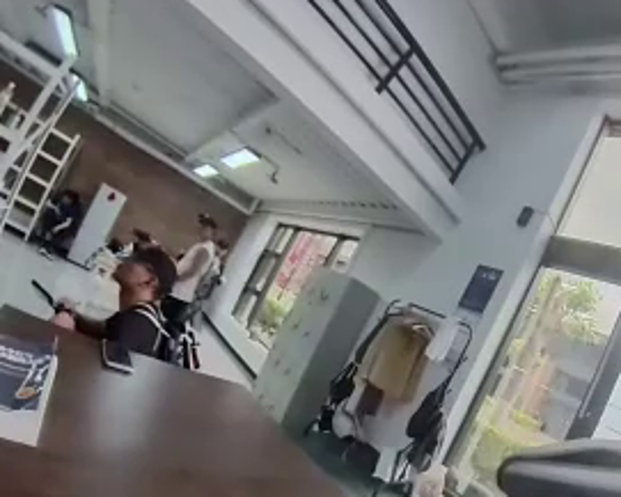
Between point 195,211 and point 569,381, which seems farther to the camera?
point 195,211

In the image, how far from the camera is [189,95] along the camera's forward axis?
4.508 m

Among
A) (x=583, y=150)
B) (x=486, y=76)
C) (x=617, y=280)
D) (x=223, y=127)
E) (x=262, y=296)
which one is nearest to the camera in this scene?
(x=617, y=280)

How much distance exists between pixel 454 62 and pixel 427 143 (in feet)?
3.260

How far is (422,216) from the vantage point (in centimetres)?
334.4

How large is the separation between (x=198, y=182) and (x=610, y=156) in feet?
21.797

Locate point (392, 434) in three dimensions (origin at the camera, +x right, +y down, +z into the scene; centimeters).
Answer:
(63.7, 164.1, 275.8)

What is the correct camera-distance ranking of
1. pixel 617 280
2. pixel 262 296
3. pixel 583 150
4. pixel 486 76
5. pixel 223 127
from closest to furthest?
pixel 617 280
pixel 583 150
pixel 486 76
pixel 223 127
pixel 262 296

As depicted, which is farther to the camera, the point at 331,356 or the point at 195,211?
the point at 195,211

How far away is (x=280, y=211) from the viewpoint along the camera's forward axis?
264.68 inches

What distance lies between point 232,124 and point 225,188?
2.950m

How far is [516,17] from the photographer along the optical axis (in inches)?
136.45

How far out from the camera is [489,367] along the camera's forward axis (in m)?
2.619

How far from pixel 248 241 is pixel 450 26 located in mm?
5167

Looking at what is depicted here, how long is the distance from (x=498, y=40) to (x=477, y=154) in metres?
1.470

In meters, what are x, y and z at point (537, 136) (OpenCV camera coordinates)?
(2.303, -1.370, 3.253)

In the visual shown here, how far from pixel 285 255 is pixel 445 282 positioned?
12.049ft

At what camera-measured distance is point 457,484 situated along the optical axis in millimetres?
2433

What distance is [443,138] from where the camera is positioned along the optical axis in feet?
11.807

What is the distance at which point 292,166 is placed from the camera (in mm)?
4864

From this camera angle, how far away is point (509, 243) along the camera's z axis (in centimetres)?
283.5

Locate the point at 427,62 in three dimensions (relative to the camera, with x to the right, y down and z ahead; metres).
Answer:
(0.988, -1.871, 3.249)

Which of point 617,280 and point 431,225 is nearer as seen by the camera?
point 617,280
